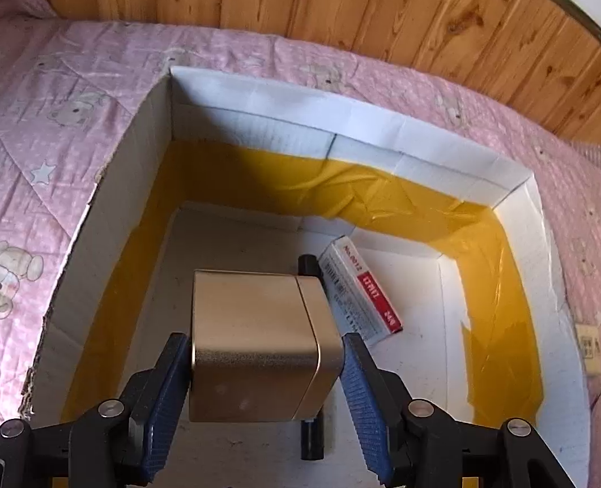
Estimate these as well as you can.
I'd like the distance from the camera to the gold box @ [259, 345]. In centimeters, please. Approximately 11 centimetres
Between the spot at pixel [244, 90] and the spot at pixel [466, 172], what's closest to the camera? The spot at pixel [244, 90]
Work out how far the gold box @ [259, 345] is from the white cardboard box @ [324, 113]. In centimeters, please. Approximately 12 centimetres
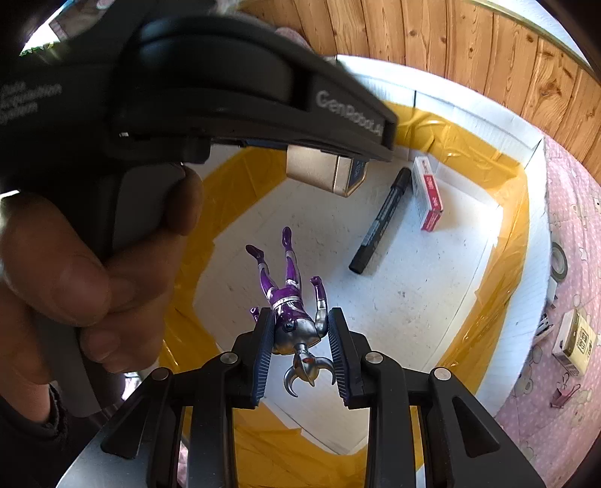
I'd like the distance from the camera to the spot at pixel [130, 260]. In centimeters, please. Approximately 6 centimetres
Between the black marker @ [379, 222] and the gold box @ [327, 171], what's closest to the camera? The gold box
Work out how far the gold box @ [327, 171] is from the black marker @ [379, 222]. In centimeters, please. Approximately 9 centimetres
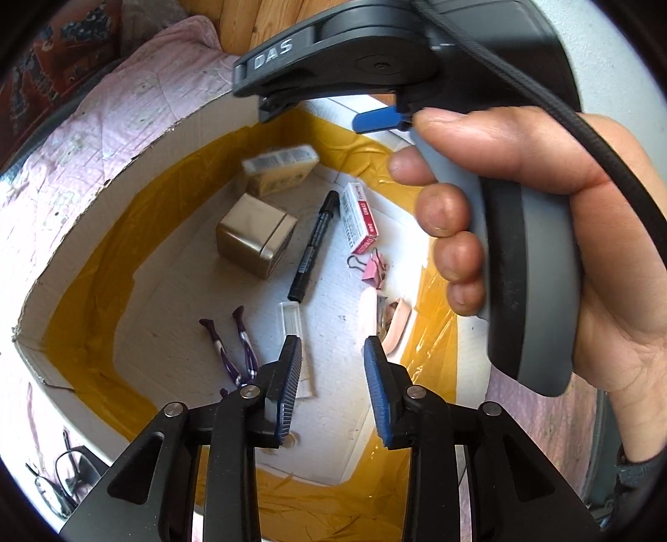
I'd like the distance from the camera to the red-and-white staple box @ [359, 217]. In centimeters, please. Approximately 24 centimetres
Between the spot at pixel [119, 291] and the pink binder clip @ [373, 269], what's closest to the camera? The spot at pixel [119, 291]
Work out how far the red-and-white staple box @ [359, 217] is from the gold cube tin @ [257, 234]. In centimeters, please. Approximately 10 centimetres
